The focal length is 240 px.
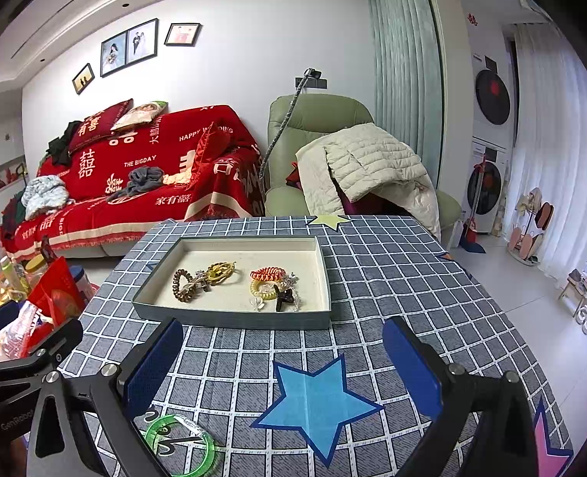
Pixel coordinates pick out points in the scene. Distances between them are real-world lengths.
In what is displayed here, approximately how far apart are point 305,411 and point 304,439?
0.032 metres

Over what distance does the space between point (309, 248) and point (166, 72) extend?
6.868ft

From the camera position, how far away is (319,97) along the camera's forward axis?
4.472ft

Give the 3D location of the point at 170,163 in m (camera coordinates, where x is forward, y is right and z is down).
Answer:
(1.513, -0.887, -0.559)

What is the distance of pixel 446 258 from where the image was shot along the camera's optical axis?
456mm

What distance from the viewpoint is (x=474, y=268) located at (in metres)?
1.366

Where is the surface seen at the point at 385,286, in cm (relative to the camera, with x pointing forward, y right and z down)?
(37.9, 15.8, 8.0)

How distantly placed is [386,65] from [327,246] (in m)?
1.718

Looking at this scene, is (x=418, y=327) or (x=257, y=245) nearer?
(x=418, y=327)

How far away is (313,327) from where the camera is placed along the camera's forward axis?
0.299m

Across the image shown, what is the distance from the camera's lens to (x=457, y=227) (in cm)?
154.2

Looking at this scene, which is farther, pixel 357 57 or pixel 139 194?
pixel 357 57

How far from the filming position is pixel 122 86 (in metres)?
1.431

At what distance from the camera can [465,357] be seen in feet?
0.765

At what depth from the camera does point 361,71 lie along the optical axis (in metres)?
1.594

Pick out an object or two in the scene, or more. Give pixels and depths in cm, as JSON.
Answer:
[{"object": "tabletop", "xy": [384, 281], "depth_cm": 39.3}]

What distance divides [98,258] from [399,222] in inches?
76.31

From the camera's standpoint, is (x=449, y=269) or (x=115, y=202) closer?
(x=449, y=269)
